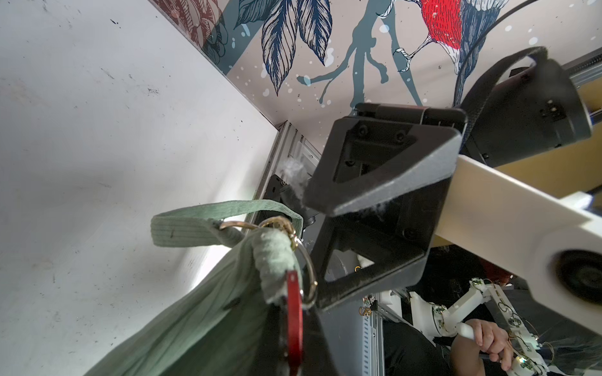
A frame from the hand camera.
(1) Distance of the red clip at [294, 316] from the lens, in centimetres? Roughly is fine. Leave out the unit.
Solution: 7
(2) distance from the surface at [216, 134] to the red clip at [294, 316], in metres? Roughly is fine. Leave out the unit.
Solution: 0.48
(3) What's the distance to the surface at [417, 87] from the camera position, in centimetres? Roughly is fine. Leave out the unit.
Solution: 57
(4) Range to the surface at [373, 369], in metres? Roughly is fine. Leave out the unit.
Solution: 0.65
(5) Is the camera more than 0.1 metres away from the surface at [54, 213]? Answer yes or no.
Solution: Yes
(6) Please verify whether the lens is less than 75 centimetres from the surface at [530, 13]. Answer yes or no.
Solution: Yes
